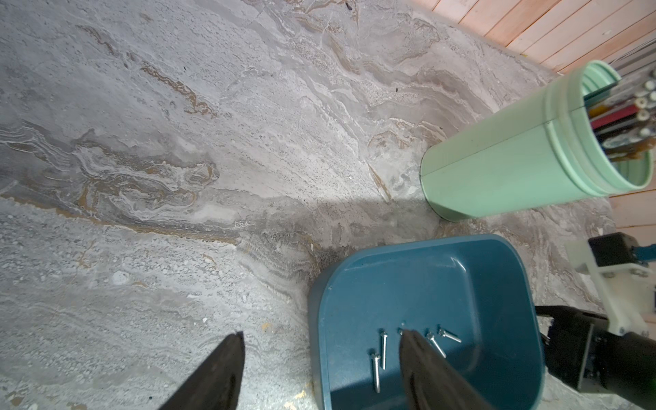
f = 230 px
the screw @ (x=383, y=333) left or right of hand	Right.
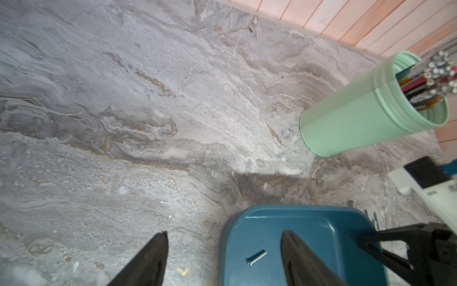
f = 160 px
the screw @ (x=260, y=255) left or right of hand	Right.
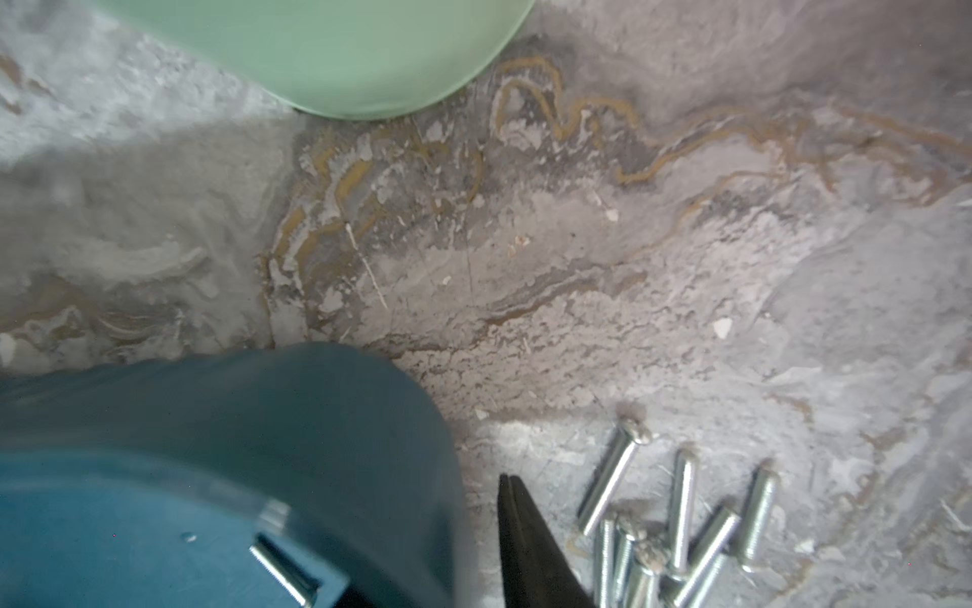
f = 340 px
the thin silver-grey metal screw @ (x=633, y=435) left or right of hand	Right.
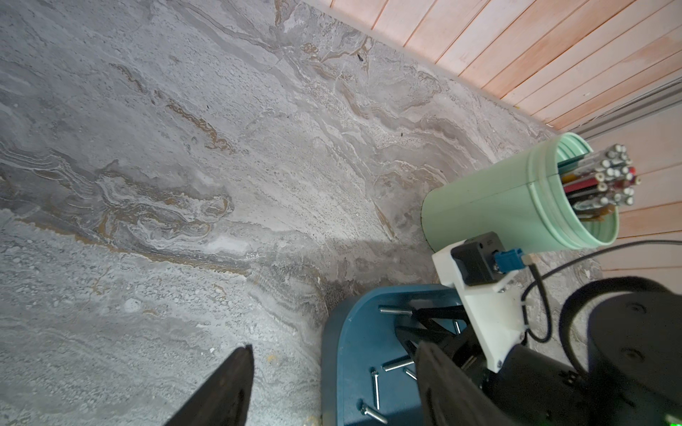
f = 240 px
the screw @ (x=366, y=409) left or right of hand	Right.
